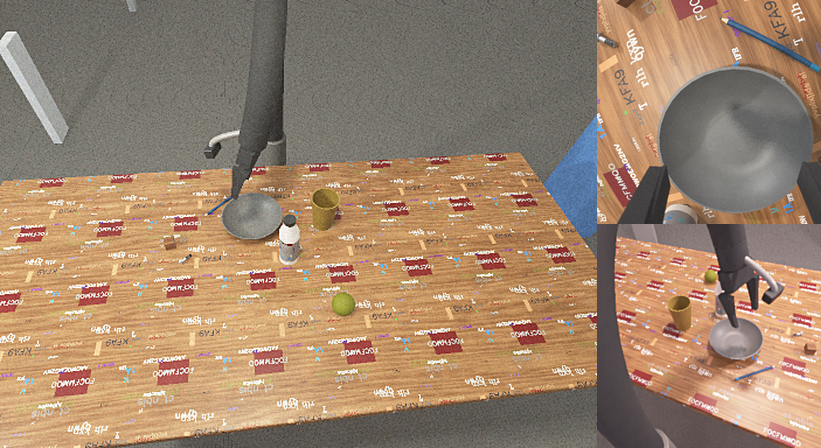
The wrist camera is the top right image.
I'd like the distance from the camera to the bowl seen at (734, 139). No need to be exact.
25 centimeters
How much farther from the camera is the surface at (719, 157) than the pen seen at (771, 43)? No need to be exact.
4 centimeters
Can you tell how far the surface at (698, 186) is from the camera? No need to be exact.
25 centimeters
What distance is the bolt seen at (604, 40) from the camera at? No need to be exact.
24 centimeters
